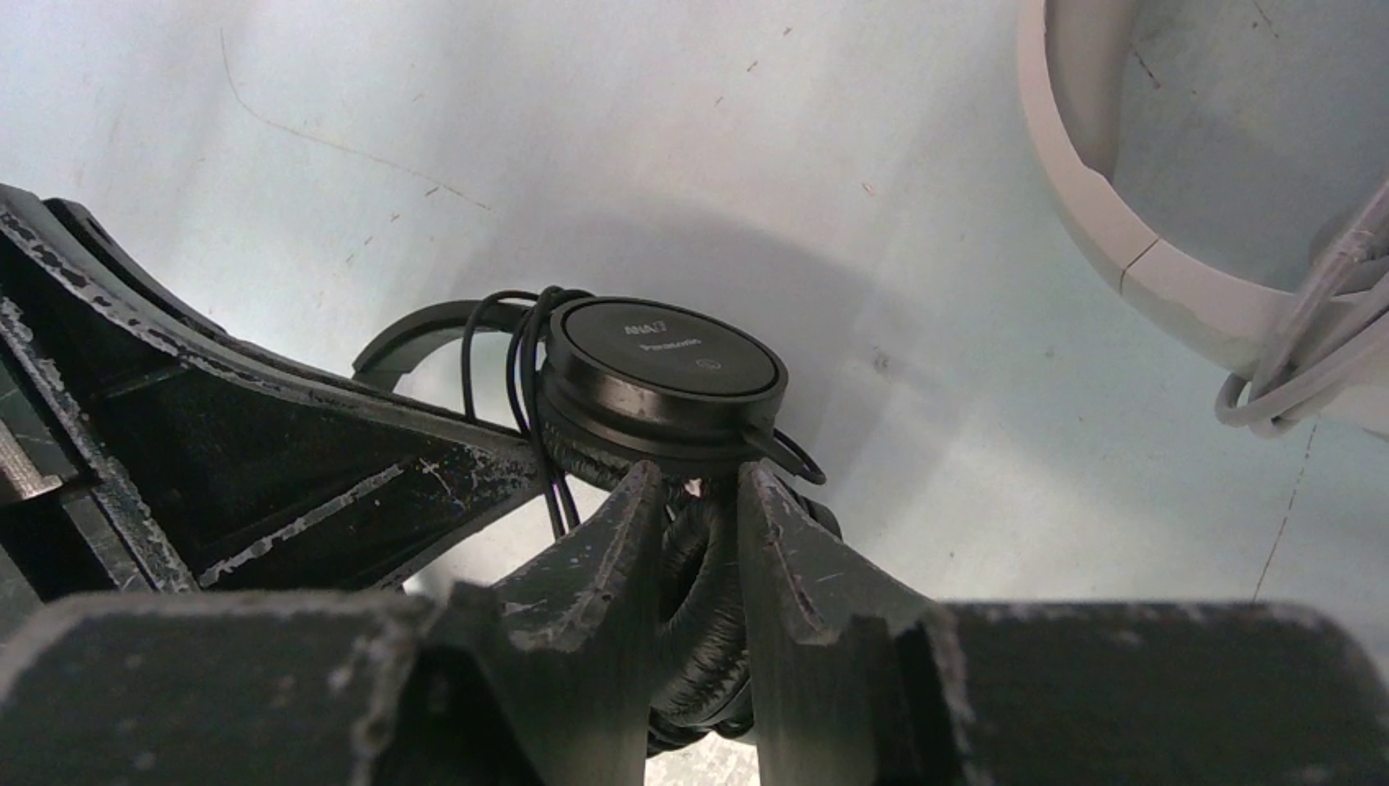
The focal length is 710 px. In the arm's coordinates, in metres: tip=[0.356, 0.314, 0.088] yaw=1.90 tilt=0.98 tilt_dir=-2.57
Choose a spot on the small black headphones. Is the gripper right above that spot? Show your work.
Small black headphones: at (657, 385)
Going straight down, the gripper lands at: (732, 471)
Offset right in the picture ≈ -0.016 m
Offset up in the picture ≈ 0.021 m
Picture right, in the arm's axes = (cos(yaw), sin(yaw)) = (cos(1.90), sin(1.90)) = (-0.323, 0.946)
Picture up, in the arm's axes = (-sin(yaw), cos(yaw)) = (-0.946, -0.323)
Move = offset right × picture right + offset up × picture up = -0.016 × (-0.323, 0.946) + 0.021 × (-0.946, -0.323) = (-0.015, -0.022) m
Goal = tip + move = (0.356, 0.314) + (-0.015, -0.022) = (0.341, 0.292) m
Distance to move = √((-0.015)² + (-0.022)²) = 0.027 m
Lined up (within 0.02 m)? 0.027 ≥ 0.02, so no
